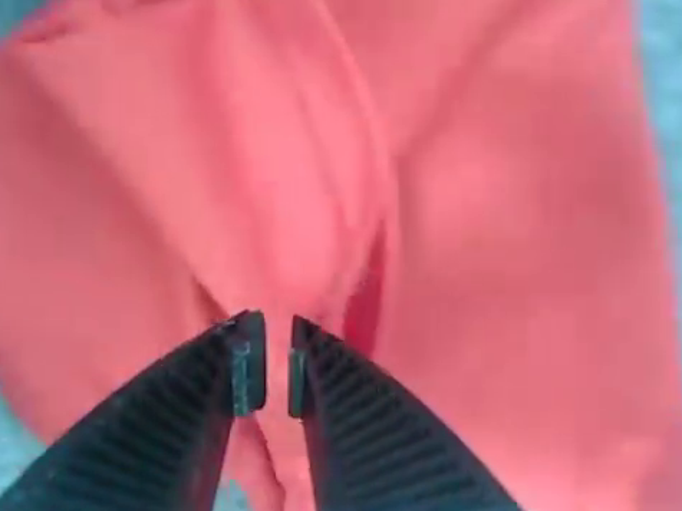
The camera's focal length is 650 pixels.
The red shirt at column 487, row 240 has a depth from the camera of 18.0 centimetres.
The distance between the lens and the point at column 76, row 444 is 9.1 centimetres.
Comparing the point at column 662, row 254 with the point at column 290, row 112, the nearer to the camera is the point at column 290, row 112.
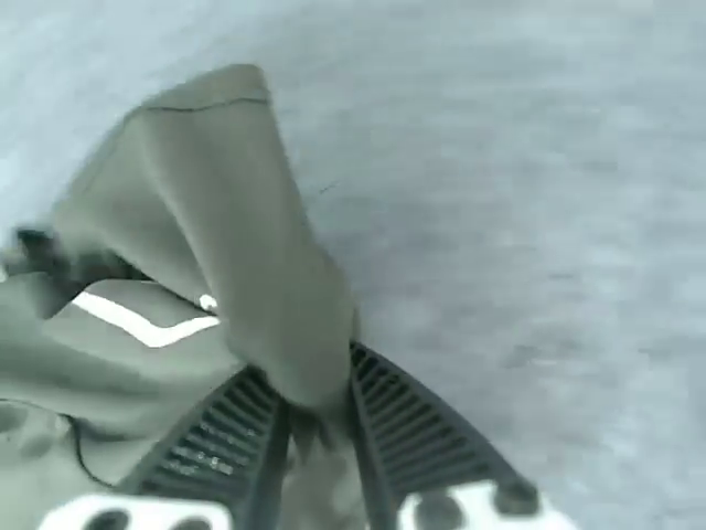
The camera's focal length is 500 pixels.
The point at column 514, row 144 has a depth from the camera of 23.1 centimetres.
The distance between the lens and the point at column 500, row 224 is 23.2 centimetres.
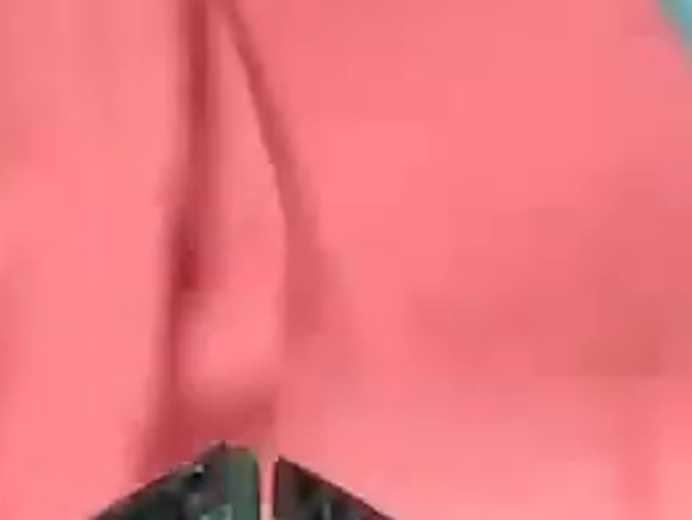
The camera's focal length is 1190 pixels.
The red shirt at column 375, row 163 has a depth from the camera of 17.1 centimetres.
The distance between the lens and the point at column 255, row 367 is 18.3 centimetres.
